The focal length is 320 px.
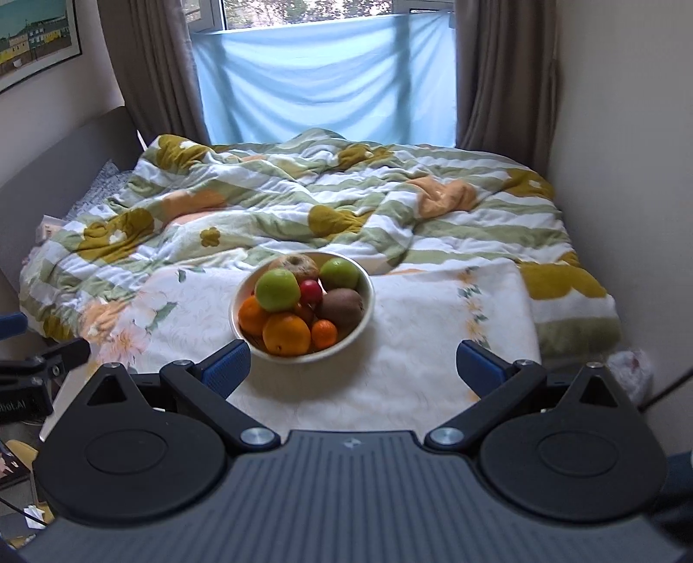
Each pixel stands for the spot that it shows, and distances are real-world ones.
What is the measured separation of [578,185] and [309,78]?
1.263 m

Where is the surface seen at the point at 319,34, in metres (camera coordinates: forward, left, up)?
(1.206, 0.143, 1.067)

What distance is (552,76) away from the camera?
0.926 m

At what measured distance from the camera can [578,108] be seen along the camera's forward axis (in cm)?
83.8

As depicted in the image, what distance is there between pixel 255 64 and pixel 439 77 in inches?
35.28

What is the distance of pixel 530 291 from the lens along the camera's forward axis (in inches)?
22.47

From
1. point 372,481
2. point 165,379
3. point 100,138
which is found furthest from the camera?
point 100,138

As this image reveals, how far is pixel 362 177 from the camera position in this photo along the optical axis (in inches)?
43.66

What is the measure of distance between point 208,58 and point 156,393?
5.843 ft

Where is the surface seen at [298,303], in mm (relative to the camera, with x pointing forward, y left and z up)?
(389, 63, -45)

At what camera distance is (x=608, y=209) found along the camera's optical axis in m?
0.742

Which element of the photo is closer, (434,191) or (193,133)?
(434,191)

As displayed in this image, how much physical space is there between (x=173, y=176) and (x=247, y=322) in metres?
0.957

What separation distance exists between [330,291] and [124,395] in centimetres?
35.0

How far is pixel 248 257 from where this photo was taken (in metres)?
0.834

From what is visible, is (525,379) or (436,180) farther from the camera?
(436,180)

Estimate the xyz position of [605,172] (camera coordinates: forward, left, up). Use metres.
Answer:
(0.736, -0.790, 0.292)

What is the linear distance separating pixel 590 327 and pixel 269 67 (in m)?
1.623

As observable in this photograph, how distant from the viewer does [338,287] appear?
43.1 cm

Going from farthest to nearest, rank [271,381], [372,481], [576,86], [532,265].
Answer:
[576,86] → [532,265] → [271,381] → [372,481]

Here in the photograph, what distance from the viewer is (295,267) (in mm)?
422

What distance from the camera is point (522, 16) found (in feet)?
2.786

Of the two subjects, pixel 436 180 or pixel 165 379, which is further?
pixel 436 180
